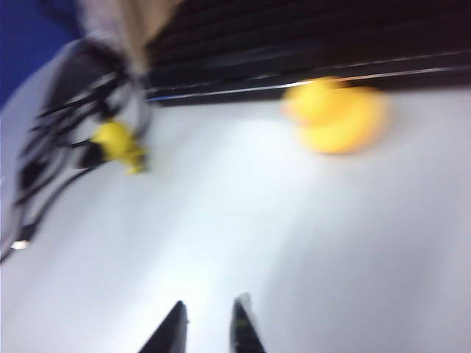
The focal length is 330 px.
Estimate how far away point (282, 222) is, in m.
0.211
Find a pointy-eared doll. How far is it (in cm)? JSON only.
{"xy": [118, 143], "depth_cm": 27.7}
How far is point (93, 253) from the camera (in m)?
0.280
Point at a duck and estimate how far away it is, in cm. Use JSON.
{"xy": [335, 113], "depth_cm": 19.9}
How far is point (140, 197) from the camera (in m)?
0.287
